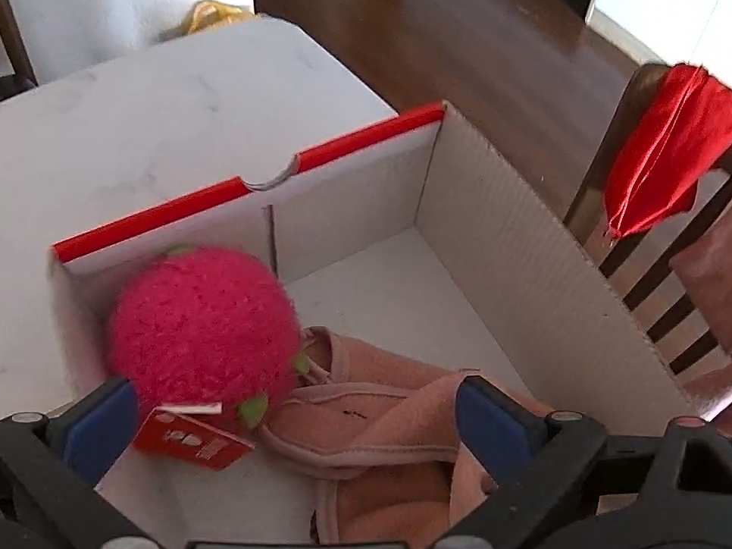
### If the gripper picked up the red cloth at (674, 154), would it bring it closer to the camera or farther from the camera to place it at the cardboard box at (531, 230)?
closer

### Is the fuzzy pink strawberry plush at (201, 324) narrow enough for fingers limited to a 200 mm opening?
yes

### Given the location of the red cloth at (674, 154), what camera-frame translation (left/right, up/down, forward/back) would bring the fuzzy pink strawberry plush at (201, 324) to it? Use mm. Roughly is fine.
right 406 mm, then up 124 mm, then forward 232 mm

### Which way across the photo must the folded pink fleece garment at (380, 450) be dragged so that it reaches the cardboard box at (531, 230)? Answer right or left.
right

